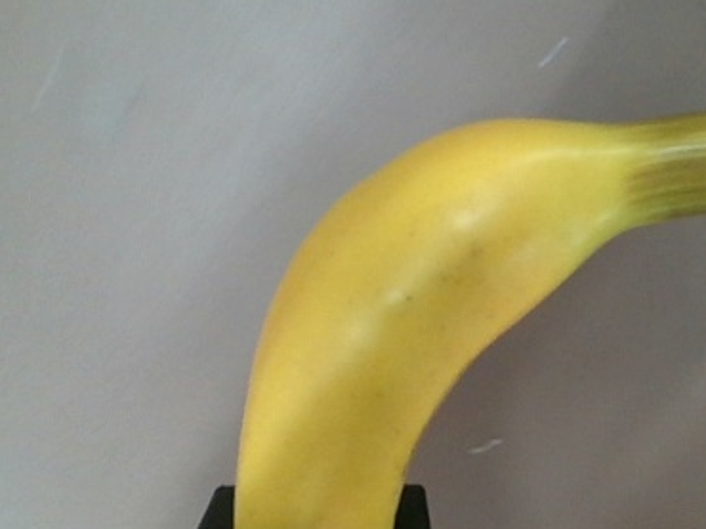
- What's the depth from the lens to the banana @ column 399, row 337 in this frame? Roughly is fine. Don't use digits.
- One hundred thirty-five millimetres.
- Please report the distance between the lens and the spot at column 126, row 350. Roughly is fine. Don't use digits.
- Two hundred sixty-nine millimetres.
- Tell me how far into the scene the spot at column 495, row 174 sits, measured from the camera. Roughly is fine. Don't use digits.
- One hundred thirty-nine millimetres.
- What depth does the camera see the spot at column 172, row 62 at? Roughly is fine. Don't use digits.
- Two hundred fifty-two millimetres.
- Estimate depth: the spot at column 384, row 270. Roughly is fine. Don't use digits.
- One hundred thirty-seven millimetres.
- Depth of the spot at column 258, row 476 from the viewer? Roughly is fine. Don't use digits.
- One hundred forty millimetres.
